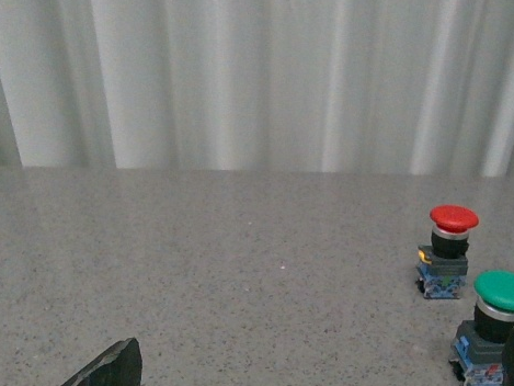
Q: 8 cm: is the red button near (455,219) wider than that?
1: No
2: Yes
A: 1: No
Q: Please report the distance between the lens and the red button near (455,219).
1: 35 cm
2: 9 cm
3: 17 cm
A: 1: 35 cm
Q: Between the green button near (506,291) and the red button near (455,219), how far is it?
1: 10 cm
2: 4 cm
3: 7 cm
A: 1: 10 cm
